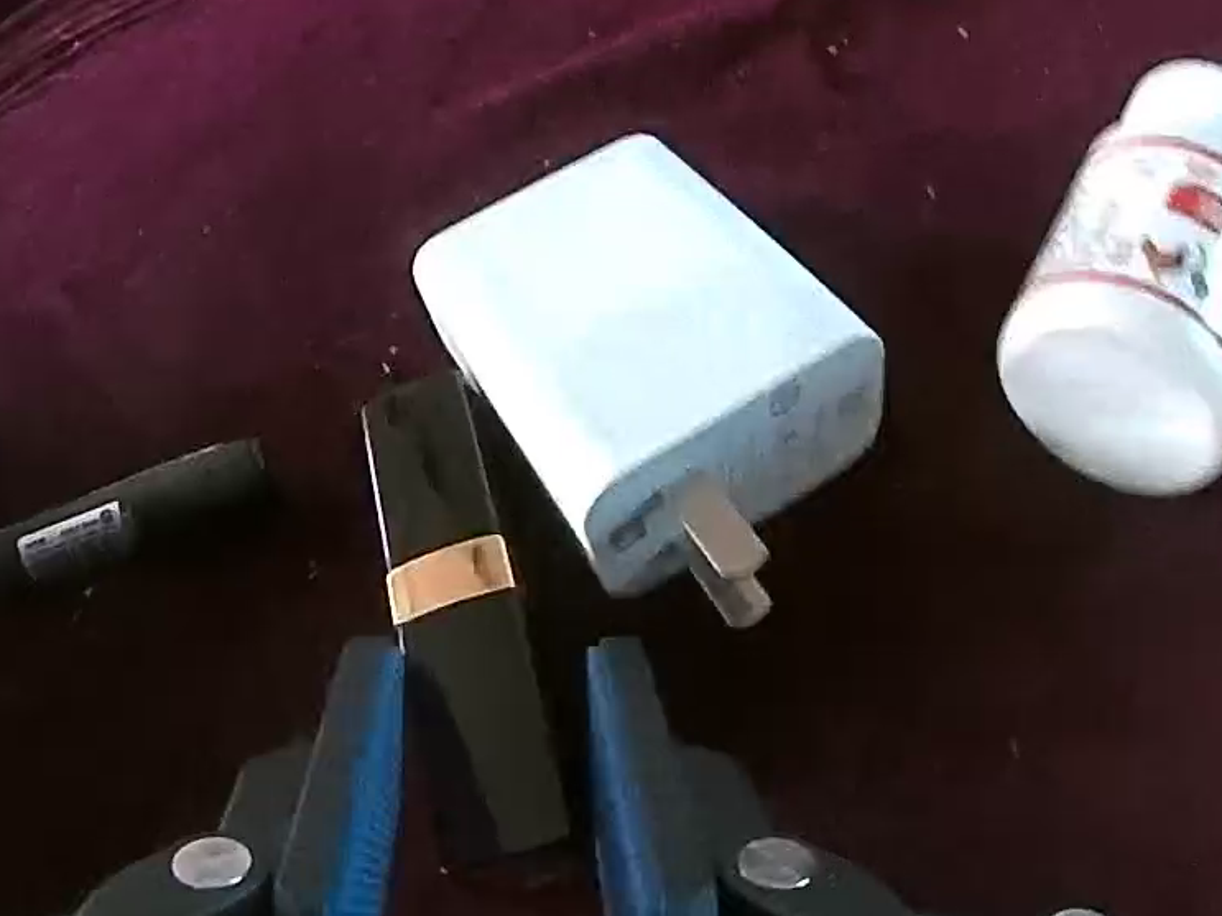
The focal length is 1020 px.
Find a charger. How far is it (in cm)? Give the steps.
Location: (678, 380)
Opposite edges: (532, 469), (816, 281)
Size in pixels = sqrt((816 - 532)^2 + (469 - 281)^2) = 341 px
Real size ≈ 4.4 cm
Depth = focal length * real size / size in pixels = 1020 * 4.4 / 341 = 13.2 cm
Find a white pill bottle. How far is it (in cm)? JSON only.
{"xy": [1143, 321], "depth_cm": 10.4}
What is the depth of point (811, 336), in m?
0.12
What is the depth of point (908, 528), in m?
0.13
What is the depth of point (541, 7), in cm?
23.7
